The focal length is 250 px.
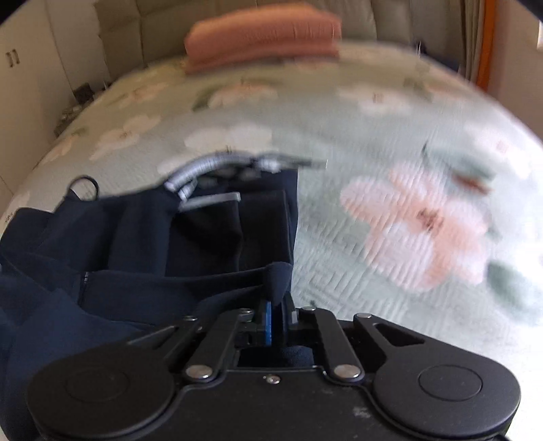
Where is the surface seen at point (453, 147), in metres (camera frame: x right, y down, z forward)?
(0.361, -0.184, 0.397)

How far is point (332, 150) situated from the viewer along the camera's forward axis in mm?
393

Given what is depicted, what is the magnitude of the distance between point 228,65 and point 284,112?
520 millimetres

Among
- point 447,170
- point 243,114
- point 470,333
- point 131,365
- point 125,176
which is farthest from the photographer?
point 243,114

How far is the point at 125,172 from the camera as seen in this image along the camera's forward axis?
1.356ft

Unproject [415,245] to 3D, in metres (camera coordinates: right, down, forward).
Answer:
(0.166, 0.009, 0.268)

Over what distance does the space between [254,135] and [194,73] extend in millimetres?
643

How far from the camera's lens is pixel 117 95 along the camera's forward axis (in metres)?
0.825

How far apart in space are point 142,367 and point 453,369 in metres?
0.084

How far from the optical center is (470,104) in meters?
0.558

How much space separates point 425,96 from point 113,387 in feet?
2.772

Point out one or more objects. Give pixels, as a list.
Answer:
- padded headboard (212, 9)
- grey-white drawstring waistband (197, 173)

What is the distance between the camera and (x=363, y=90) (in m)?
0.571

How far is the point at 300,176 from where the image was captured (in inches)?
13.88

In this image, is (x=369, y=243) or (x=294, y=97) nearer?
(x=369, y=243)

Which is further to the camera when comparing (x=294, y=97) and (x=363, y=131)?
(x=294, y=97)

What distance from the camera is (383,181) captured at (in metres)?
0.339

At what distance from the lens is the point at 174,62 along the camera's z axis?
1.033 metres
